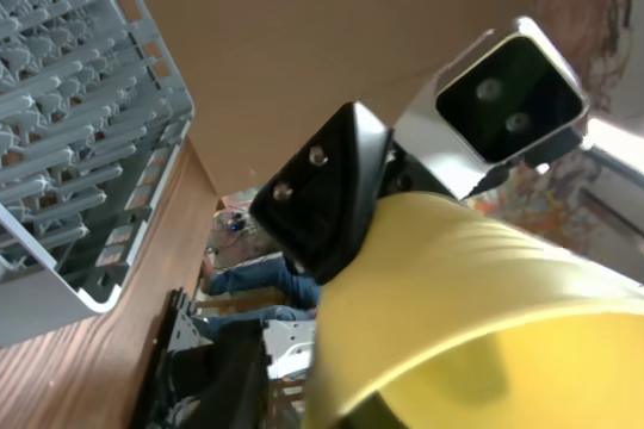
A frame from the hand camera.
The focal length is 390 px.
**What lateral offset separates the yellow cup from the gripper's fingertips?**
76 millimeters right

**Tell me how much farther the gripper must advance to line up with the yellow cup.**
10 millimeters

